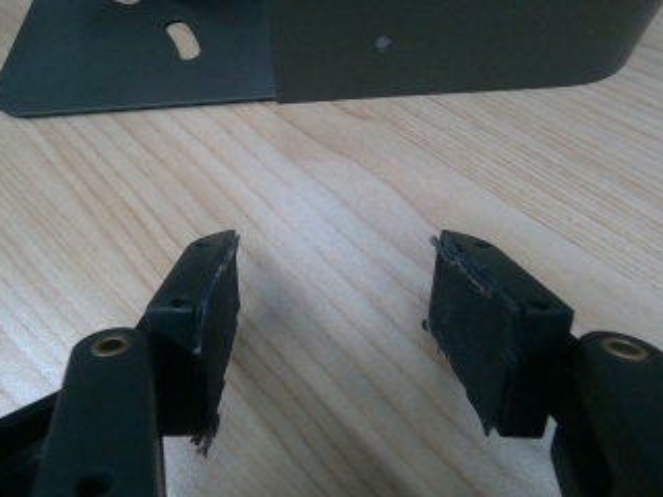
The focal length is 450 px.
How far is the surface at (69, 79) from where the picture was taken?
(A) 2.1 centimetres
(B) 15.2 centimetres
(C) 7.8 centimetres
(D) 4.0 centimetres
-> (B)
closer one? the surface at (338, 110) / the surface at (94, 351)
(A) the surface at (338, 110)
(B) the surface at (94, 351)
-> (B)
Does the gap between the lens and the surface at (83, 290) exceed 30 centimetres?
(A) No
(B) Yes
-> (A)
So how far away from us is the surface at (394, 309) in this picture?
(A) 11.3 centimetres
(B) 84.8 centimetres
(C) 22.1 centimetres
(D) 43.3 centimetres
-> (A)
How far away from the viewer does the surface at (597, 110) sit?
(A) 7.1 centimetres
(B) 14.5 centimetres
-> (B)
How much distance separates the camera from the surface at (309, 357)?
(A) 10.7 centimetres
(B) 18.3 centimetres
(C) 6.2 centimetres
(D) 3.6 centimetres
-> (A)
